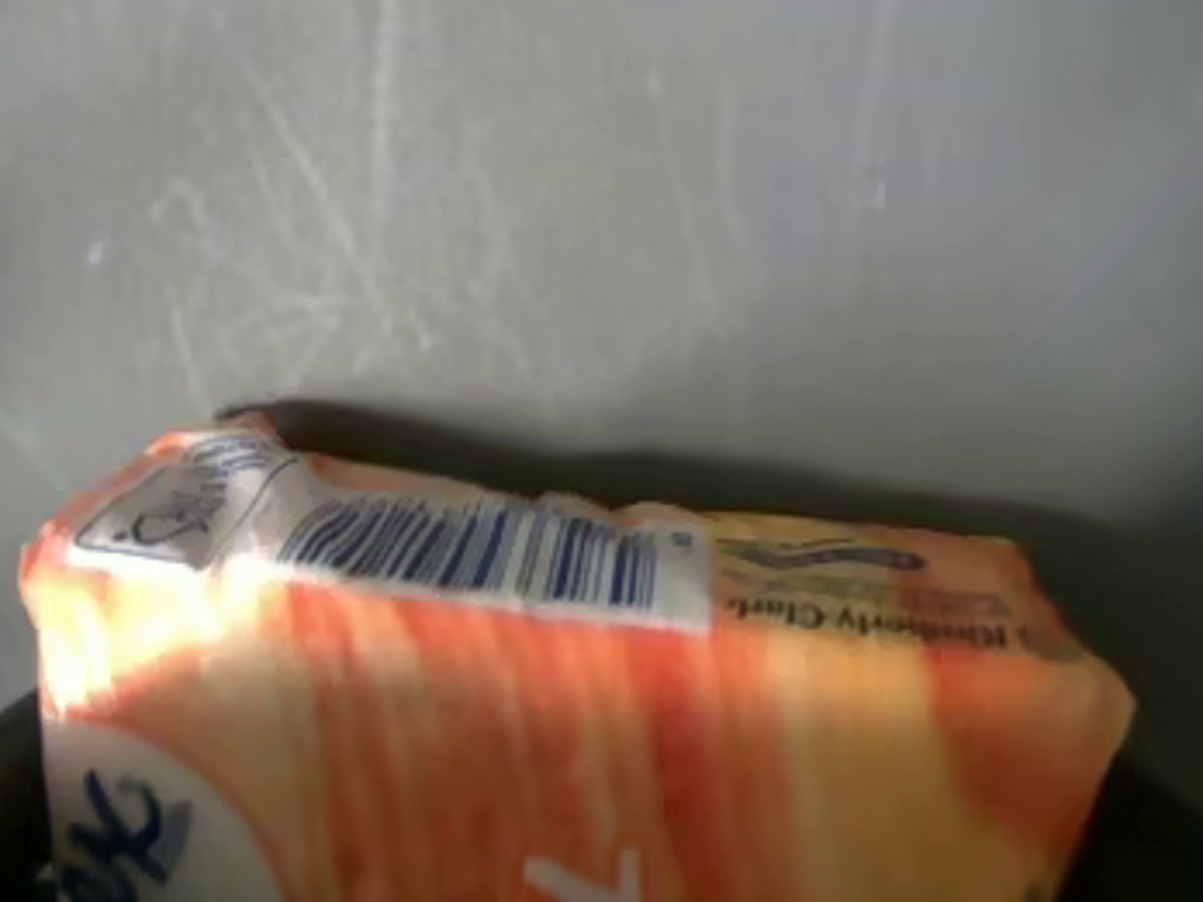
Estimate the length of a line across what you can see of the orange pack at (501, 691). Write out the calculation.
Physical span ≈ 6.4 cm
Edge pixels: (43, 691), (1125, 691)
Span in the image = 1125 - 43 = 1082 px
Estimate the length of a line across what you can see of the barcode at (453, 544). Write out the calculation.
Physical span ≈ 2.6 cm
Edge pixels: (303, 523), (696, 578)
Span in the image = √((696 - 303)² + (578 - 523)²) = 397 px
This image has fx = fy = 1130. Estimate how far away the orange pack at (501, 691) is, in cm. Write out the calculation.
Depth = focal length · physical span / span in the image = 1130 · 6.4 / 1082 = 6.7 cm
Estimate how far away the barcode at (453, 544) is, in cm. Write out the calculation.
Depth = focal length · physical span / span in the image = 1130 · 2.6 / 397 = 7.4 cm
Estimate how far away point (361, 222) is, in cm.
9.5
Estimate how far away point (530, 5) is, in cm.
9.0
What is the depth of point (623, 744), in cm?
6.5
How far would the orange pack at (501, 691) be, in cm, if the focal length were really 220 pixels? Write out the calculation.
Depth = focal length · physical span / span in the image = 220 · 6.4 / 1082 = 1.3 cm
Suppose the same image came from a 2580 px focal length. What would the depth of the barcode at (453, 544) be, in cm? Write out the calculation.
Depth = focal length · physical span / span in the image = 2580 · 2.6 / 397 = 16.9 cm
